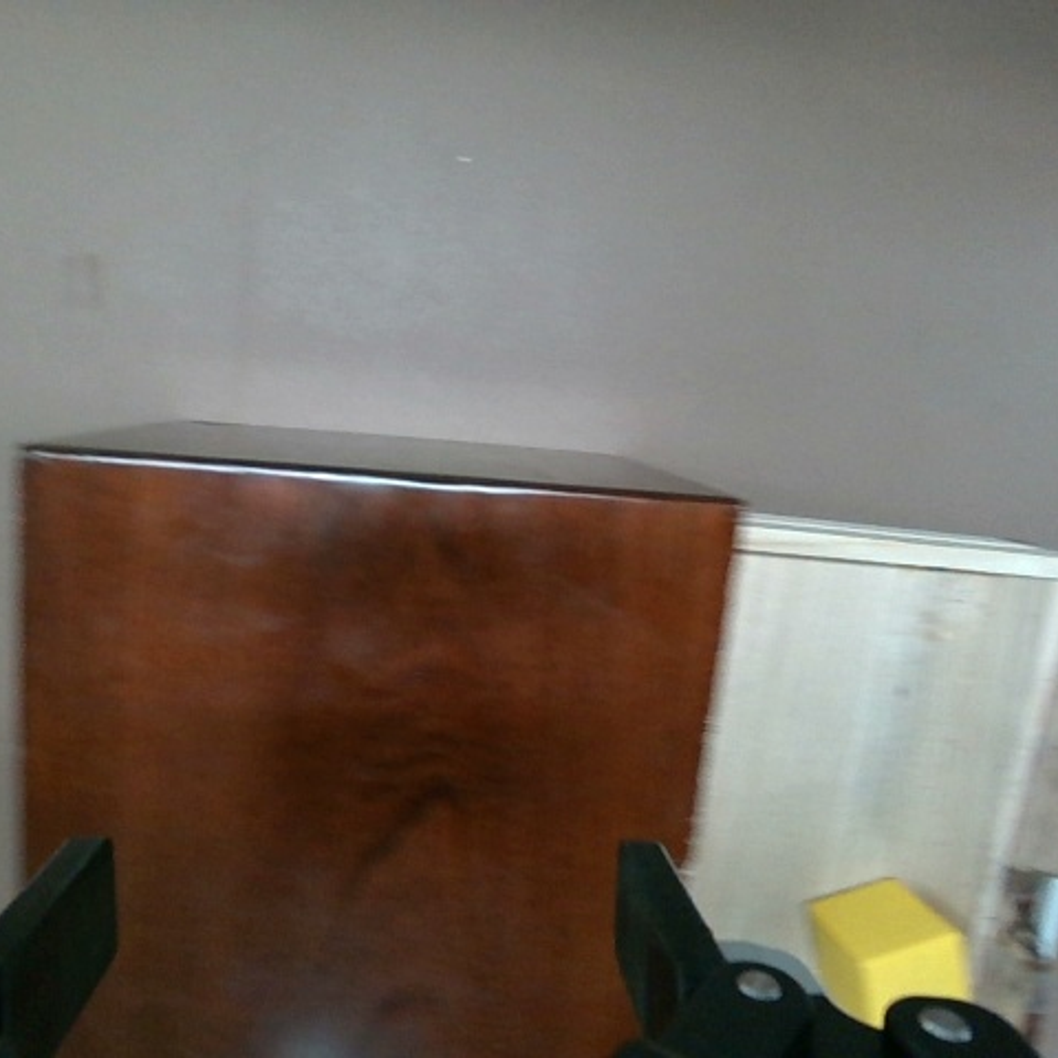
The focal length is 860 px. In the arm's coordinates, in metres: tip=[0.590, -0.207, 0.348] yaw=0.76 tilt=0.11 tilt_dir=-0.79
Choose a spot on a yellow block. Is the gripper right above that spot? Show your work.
Yellow block: at (887, 948)
Going straight down, the gripper lands at: (391, 631)
Error right in the image ≈ 0.232 m
Error up in the image ≈ -0.184 m
Image right, in the arm's axes = (cos(yaw), sin(yaw)) = (cos(0.76), sin(0.76)) = (0.725, 0.689)
Image up, in the arm's axes = (-sin(yaw), cos(yaw)) = (-0.689, 0.725)
Move = error right · image right + error up · image up = 0.232 · (0.725, 0.689) + (-0.184) · (-0.689, 0.725) = (0.295, 0.026) m
Target = tip + move = (0.590, -0.207) + (0.295, 0.026) = (0.885, -0.181) m
Distance to move = √(0.295² + 0.026²) = 0.296 m
Lined up (within 0.02 m)? 0.296 ≥ 0.02, so no
